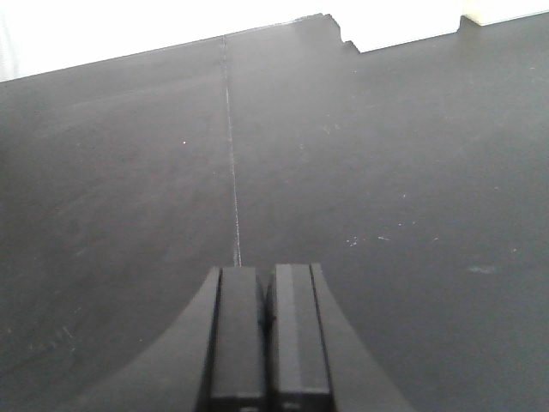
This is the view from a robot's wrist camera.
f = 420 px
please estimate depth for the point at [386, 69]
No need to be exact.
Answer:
The distance from the camera to the point at [386, 69] is 50 cm.
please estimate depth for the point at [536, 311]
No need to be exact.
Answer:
The distance from the camera to the point at [536, 311] is 24 cm.
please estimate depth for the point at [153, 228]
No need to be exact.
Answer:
The distance from the camera to the point at [153, 228] is 35 cm.
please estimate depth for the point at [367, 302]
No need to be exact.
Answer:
The distance from the camera to the point at [367, 302] is 26 cm.
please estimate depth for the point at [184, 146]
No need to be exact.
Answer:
The distance from the camera to the point at [184, 146] is 45 cm.
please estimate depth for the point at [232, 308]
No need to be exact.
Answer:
The distance from the camera to the point at [232, 308] is 9 cm.
